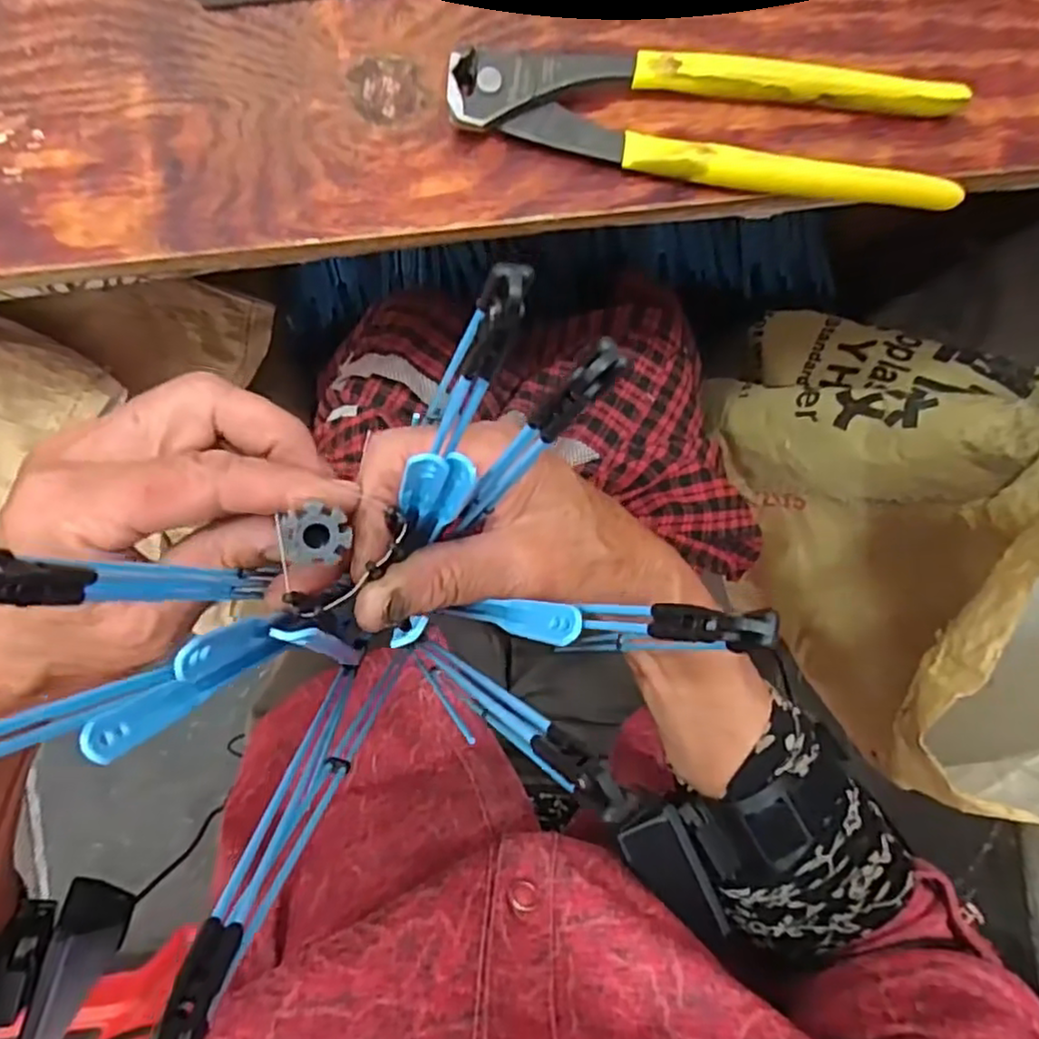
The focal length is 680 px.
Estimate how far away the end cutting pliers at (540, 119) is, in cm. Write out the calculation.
Opposite edges: (449, 54), (952, 113)
Physical size across the view ≈ 20.0 cm
Size in pixels = sqrt((952 - 449)^2 + (113 - 54)^2) = 506 px
Distance = focal length * physical size / size in pixels = 680 * 20.0 / 506 = 26.9 cm
